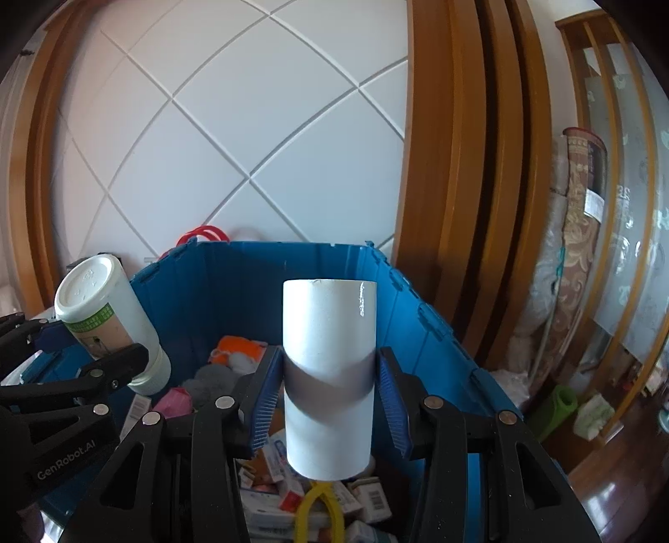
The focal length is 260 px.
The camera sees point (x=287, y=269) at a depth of 0.552 meters.
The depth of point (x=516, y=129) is 0.473 meters.
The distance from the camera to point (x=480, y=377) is 0.165 meters.
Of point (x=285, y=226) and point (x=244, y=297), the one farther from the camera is point (x=285, y=226).
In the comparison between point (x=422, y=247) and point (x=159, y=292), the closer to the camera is point (x=159, y=292).
